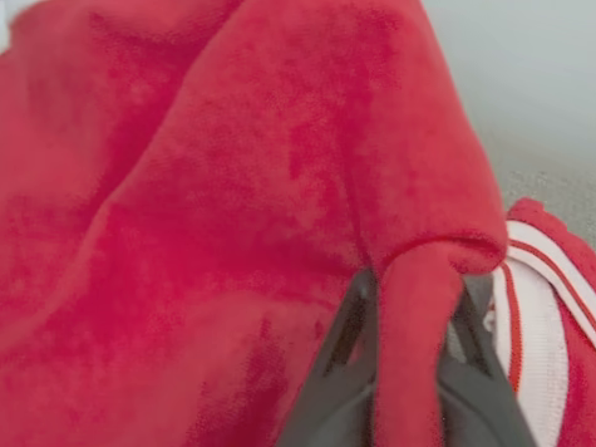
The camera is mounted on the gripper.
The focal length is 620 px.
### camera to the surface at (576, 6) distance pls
The surface at (576, 6) sits about 0.368 m away.

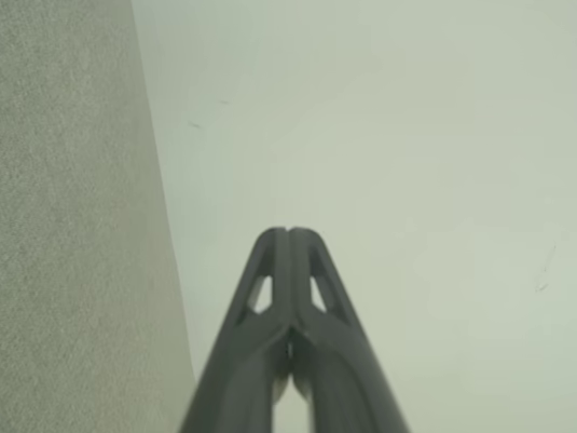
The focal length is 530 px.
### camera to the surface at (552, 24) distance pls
The surface at (552, 24) sits about 0.425 m away.

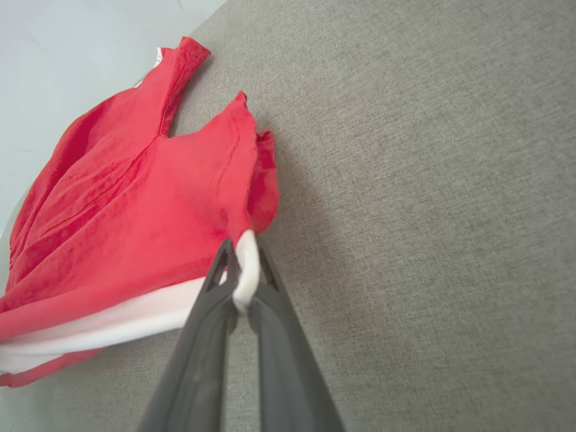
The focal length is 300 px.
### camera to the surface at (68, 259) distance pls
The surface at (68, 259) sits about 0.204 m away.

